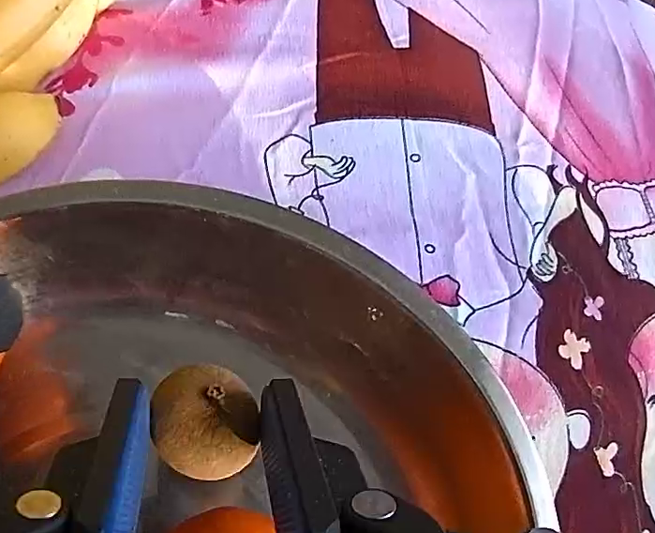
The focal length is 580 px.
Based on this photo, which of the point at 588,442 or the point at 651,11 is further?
the point at 651,11

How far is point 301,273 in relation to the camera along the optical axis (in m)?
0.160

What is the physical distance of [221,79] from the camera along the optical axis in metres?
0.224

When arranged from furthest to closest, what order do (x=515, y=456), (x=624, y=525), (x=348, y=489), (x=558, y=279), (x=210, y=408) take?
(x=558, y=279) → (x=624, y=525) → (x=515, y=456) → (x=210, y=408) → (x=348, y=489)

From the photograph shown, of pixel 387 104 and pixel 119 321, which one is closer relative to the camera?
pixel 119 321

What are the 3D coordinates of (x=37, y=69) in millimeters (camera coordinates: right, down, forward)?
(-109, -76, 191)

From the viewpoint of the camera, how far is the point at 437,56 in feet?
0.824

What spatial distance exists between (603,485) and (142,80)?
0.753 ft

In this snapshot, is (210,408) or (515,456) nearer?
(210,408)

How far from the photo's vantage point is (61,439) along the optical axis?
0.488 ft

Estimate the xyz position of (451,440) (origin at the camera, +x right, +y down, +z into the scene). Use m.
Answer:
(0.035, 0.047, 0.151)

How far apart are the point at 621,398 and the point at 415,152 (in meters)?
0.120

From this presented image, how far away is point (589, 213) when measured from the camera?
22.0cm

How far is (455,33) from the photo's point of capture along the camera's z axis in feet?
0.862

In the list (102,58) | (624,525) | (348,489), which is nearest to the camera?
(348,489)

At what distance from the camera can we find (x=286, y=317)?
16.7cm

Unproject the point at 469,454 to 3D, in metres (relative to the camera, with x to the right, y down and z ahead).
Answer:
(0.040, 0.050, 0.147)

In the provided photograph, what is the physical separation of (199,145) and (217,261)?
64 mm

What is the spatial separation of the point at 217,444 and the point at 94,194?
0.263 feet

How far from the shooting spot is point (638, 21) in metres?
0.311

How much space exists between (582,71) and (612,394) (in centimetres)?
16.7

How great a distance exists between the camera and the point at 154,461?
0.500ft

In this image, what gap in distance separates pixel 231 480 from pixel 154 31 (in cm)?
19.1
